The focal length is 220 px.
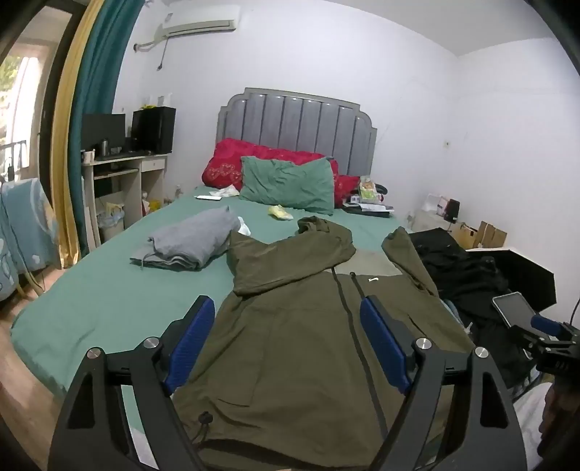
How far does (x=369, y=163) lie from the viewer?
1928 millimetres

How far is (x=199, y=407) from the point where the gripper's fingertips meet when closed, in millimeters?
254

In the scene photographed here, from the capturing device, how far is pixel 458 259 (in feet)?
1.933

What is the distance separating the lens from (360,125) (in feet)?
5.847

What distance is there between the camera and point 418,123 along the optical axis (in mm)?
1797

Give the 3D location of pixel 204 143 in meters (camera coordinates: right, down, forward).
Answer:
(-0.764, -0.860, 1.842)

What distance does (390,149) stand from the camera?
1924 millimetres

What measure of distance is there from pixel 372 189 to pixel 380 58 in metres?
1.452

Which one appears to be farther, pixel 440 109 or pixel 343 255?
pixel 440 109

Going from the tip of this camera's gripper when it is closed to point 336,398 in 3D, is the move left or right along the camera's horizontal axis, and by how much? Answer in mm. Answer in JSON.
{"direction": "right", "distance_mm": 77}

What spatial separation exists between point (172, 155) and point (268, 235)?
1.604 m

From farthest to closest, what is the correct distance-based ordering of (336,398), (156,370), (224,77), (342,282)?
1. (224,77)
2. (342,282)
3. (336,398)
4. (156,370)

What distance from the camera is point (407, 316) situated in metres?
0.488

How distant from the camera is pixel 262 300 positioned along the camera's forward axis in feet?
1.610

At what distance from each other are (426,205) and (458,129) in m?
1.057

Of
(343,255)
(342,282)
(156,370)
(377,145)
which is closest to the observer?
(156,370)

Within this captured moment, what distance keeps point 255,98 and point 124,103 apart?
4.340 ft

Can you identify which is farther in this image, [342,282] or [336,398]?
[342,282]

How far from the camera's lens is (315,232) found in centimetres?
81.9

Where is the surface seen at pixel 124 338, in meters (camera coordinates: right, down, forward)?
(-0.318, 0.200, 0.315)

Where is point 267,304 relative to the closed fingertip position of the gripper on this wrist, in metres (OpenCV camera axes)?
(-0.043, 0.118, 0.352)

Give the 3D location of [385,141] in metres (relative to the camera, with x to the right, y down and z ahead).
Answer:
(0.967, -0.926, 1.892)

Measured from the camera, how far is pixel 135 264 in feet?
1.794

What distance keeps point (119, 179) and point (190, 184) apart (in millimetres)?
721

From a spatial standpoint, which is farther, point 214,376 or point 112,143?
point 112,143

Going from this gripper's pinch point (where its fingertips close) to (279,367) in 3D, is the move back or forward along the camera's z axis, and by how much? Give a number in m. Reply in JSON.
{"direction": "forward", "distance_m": 0.200}

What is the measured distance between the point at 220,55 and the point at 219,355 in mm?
2290
